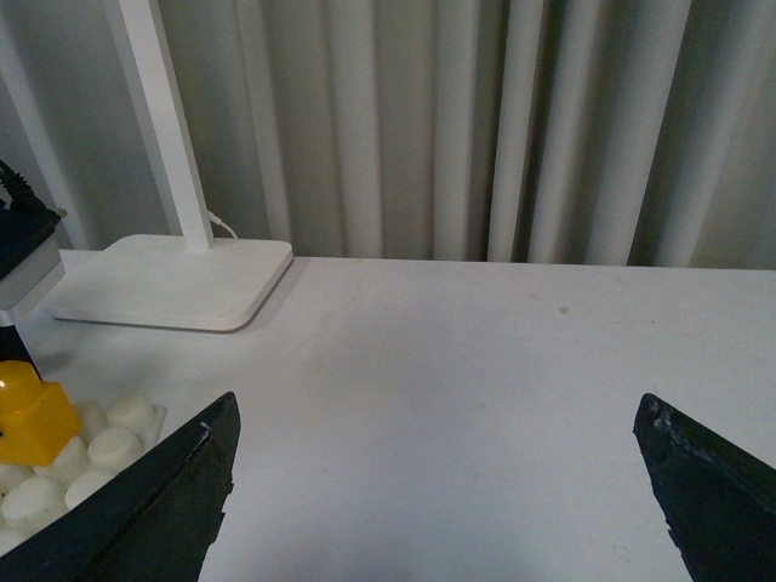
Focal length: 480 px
Which way to the yellow block from the tool tip, left or right?
Answer: Left.
How much farther forward along the gripper's pointing direction is the yellow block than the fingertips? Report lengths in millimeters.
Answer: Around 110 mm.
How much up-down offset separates the yellow block from the TCP's approach line in the tool frame? Report lengths in millimeters.
Answer: 115 mm down.
